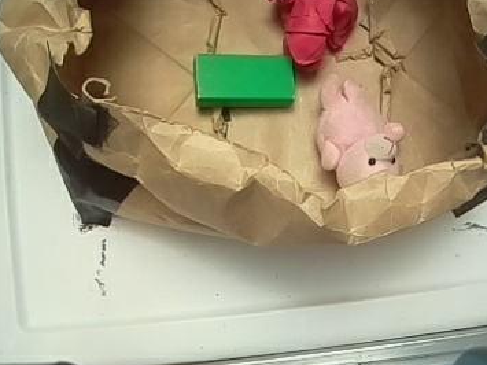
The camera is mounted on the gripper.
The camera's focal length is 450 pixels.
1. After the wrist spins the camera half a turn around its viewing axis, where would the green block at (229, 80) be relative to the pink bunny: left or right?
right
2. Suppose the pink bunny stays put and the green block at (229, 80) gets nudged away from it. Seen from the camera, does the green block at (229, 80) slide right or left?
left
3. With a dark bar growing down from the image's top, would the pink bunny stay uncovered longer than the green block at (229, 80)?
yes
